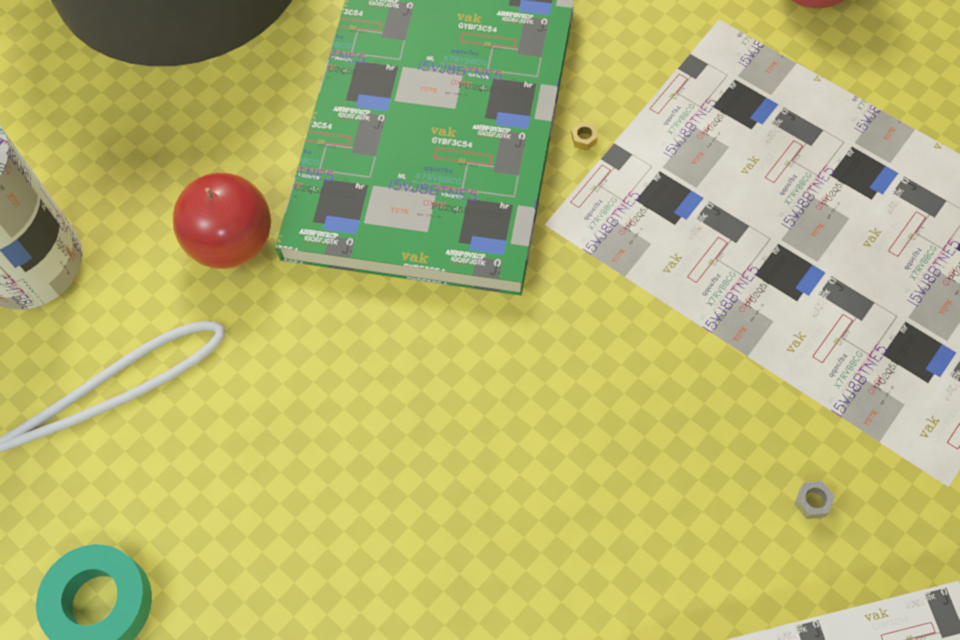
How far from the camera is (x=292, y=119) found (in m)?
0.83

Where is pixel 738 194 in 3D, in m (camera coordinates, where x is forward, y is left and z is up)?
(0.788, -0.172, 0.084)

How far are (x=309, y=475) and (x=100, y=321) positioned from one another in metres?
0.18

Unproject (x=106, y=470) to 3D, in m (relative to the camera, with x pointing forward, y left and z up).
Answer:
(0.723, 0.229, -0.092)

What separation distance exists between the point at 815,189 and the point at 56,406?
0.51m

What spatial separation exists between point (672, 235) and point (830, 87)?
0.16 metres

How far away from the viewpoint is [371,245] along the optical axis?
76.0 centimetres

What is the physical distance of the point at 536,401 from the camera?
732 millimetres

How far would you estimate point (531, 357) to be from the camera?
0.74 metres

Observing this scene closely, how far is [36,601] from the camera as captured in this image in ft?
2.21

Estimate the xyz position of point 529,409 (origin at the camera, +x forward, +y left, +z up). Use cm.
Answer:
(73.0, -3.1, -5.5)

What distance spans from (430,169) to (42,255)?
0.25 metres

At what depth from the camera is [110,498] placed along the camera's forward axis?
0.72 meters

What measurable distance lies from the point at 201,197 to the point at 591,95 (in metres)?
0.28

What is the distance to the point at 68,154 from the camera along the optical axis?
821mm

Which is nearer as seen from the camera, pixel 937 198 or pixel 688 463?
pixel 688 463

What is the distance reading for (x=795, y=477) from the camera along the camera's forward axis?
0.70 metres

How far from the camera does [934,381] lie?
727 mm

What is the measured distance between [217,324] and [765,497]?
357 millimetres

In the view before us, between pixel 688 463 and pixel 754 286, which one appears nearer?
pixel 688 463
